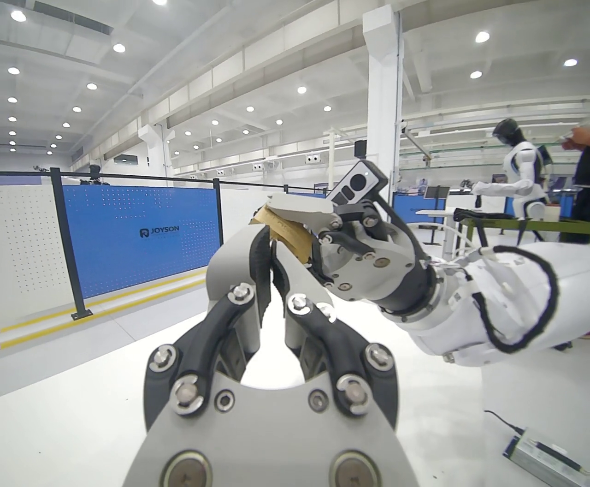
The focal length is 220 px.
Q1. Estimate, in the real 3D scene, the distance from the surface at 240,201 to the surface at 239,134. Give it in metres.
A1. 4.032 metres

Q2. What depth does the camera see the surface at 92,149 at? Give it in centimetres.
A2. 633.2 centimetres

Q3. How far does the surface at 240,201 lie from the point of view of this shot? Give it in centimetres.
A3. 298.1 centimetres

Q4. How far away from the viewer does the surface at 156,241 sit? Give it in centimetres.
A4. 215.0 centimetres

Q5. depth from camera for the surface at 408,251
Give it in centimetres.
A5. 16.2 centimetres

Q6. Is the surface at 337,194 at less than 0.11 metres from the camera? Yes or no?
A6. no

